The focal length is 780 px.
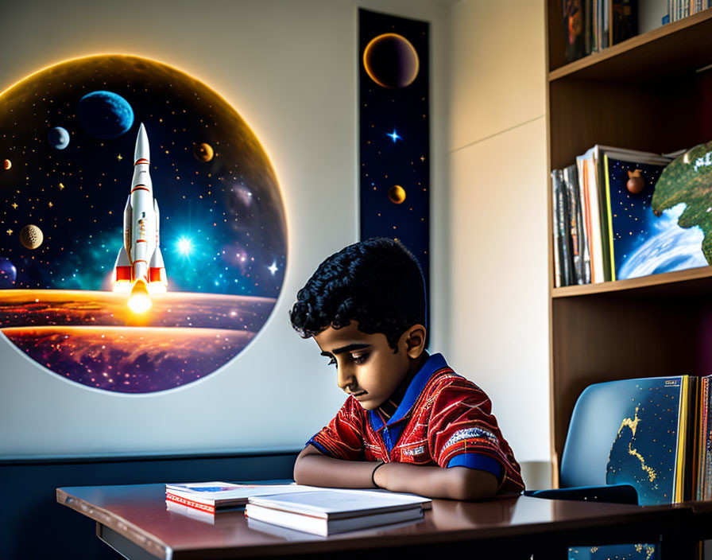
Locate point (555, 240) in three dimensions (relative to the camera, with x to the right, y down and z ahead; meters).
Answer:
(0.54, -0.11, 2.11)

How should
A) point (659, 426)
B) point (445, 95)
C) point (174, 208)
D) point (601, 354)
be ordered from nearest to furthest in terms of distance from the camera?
point (659, 426), point (601, 354), point (174, 208), point (445, 95)

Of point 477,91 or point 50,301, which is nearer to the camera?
point 50,301

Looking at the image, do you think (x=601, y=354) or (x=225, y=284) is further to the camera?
(x=225, y=284)

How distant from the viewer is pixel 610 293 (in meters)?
2.05

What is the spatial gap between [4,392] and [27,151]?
0.71 m

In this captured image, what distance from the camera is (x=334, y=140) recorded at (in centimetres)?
281

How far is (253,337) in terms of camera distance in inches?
102

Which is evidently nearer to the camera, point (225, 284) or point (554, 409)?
point (554, 409)

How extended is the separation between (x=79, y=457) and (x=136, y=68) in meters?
1.22

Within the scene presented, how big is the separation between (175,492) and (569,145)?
4.87 feet

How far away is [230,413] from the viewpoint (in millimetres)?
2539

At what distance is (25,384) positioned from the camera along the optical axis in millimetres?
2275

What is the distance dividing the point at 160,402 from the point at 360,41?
57.6 inches

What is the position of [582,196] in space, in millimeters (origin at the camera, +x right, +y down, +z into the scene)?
(594, -217, 2049)

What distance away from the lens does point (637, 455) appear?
5.88ft

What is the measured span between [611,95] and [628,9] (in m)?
0.23

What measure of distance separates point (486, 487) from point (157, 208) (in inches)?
66.3

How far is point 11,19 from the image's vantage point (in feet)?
7.75

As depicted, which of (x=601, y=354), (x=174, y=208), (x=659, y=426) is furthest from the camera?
(x=174, y=208)

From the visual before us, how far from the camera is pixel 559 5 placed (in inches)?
85.5

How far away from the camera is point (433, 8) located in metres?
3.01

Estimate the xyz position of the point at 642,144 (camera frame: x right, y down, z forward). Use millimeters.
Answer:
(817, -387, 2234)
